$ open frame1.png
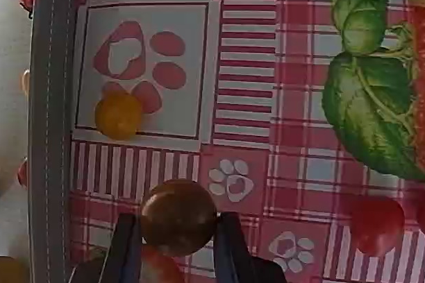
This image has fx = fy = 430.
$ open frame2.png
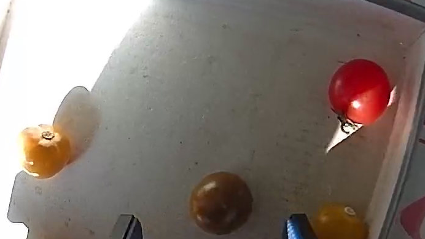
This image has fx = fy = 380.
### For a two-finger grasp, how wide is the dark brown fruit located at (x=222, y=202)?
0.9 inches.

